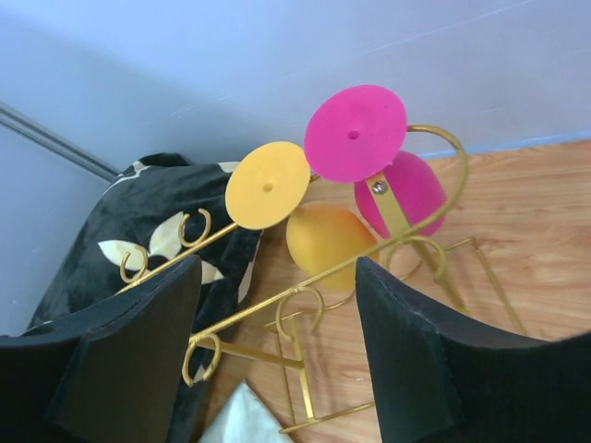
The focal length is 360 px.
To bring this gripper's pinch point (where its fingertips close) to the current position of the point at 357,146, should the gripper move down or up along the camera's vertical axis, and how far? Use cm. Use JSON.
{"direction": "up", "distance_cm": 6.9}

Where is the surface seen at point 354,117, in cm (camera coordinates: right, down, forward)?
(4.3, -7.1, 25.2)

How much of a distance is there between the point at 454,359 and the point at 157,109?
633mm

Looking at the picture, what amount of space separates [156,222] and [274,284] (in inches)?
9.22

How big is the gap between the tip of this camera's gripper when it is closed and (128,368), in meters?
0.075

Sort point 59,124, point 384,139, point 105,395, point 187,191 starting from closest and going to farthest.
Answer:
point 105,395
point 384,139
point 187,191
point 59,124

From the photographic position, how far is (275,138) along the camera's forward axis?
623mm

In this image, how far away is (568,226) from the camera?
0.450m

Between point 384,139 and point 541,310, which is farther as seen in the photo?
point 541,310

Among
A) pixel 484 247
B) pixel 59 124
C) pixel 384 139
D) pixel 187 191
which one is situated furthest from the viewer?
pixel 59 124

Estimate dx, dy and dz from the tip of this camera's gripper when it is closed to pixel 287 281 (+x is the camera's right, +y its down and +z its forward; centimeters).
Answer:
(-0.3, 9.0, 48.7)

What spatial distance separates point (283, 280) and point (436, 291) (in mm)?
260

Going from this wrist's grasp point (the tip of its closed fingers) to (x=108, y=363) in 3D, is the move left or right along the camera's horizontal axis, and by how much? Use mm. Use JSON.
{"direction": "left", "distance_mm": 32}

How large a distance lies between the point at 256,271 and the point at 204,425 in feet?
0.901

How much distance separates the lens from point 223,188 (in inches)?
22.33

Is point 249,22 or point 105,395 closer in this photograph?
point 105,395

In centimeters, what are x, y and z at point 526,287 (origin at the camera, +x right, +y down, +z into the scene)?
(29.5, 8.6, 44.8)

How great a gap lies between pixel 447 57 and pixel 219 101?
32.5 centimetres

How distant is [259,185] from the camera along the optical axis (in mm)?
277

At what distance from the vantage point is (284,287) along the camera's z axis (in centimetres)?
63.5

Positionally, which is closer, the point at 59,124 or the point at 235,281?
the point at 235,281

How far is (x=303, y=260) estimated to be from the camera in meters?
0.334

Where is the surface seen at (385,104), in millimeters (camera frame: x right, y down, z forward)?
(63, -77, 243)

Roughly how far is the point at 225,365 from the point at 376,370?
0.580 metres

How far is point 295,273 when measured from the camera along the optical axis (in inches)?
24.96

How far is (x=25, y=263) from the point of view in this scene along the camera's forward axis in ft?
2.330

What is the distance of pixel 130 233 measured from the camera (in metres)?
0.529
